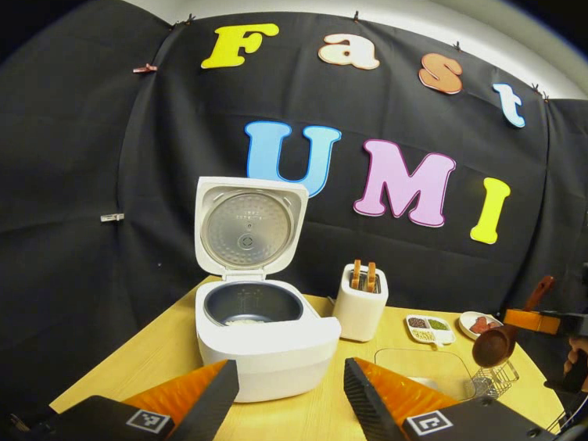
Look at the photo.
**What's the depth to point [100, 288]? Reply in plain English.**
28.9 inches.

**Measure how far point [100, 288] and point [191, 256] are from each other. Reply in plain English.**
16.6 inches or so.

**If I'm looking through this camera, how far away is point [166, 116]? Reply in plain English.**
Maybe 31.2 inches.

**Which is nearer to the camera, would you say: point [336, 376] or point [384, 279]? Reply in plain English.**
Should be point [336, 376].

